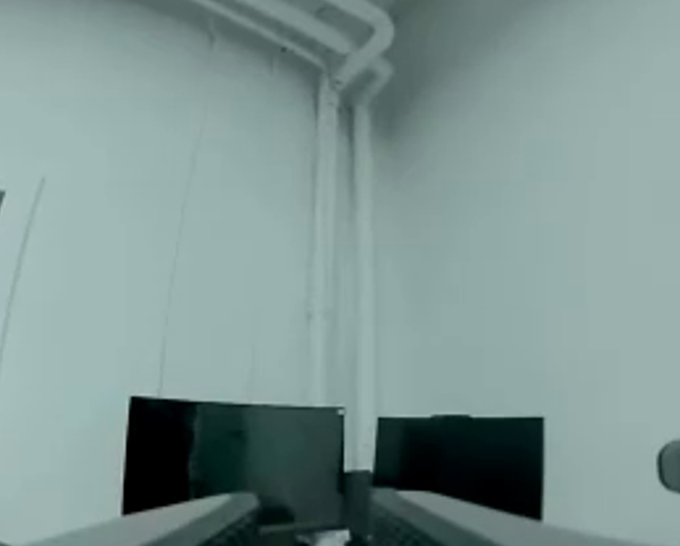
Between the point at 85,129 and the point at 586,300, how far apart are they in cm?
171.7

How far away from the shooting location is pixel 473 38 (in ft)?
5.740

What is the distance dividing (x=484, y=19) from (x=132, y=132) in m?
1.661

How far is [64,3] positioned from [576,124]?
79.27 inches

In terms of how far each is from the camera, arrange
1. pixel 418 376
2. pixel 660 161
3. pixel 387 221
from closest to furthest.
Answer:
1. pixel 660 161
2. pixel 418 376
3. pixel 387 221

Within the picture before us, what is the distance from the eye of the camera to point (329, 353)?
1.425m

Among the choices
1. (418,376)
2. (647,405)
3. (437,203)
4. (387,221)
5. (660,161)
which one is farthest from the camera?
(387,221)

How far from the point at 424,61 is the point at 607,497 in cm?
212.6

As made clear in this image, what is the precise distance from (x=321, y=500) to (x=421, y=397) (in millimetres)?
609

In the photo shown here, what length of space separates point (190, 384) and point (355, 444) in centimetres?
64.5

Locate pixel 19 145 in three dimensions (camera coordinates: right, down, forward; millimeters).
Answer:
(-1032, -437, 1044)

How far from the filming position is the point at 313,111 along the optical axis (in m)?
1.869

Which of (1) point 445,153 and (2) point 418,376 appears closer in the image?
(2) point 418,376

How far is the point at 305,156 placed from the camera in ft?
5.724

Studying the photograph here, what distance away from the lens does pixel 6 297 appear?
0.913 metres

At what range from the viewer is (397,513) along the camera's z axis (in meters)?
0.098

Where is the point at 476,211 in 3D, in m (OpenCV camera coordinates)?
(0.535, -0.246, 1.516)

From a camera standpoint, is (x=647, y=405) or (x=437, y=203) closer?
(x=647, y=405)

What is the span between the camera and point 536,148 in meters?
1.344

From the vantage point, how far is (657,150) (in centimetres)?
98.3

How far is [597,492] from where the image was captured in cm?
88.4

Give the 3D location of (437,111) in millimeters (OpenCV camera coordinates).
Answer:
(473, -788, 1850)

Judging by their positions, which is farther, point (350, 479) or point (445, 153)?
point (445, 153)
